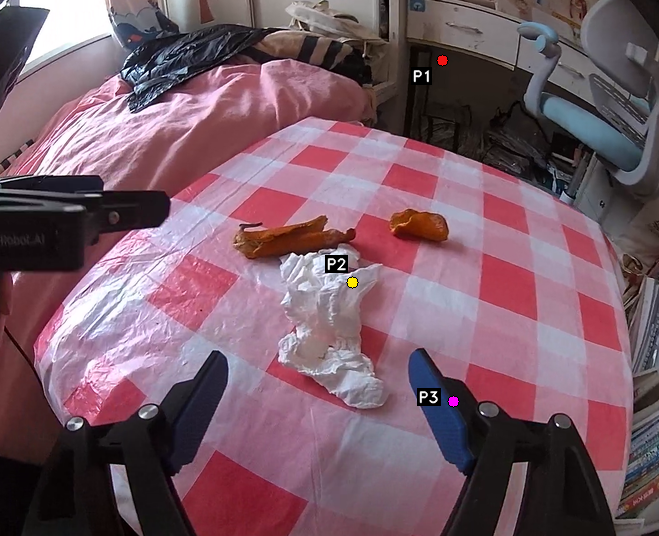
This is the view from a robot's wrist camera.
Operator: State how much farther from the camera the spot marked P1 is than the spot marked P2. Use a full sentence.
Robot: Compared with the spot marked P2, the spot marked P1 is farther from the lens by 942 mm.
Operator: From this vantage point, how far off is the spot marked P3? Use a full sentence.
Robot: The distance from the camera to the spot marked P3 is 73 mm.
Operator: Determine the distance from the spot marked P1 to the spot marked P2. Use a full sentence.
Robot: A straight line from the spot marked P1 to the spot marked P2 would be 1561 mm long.
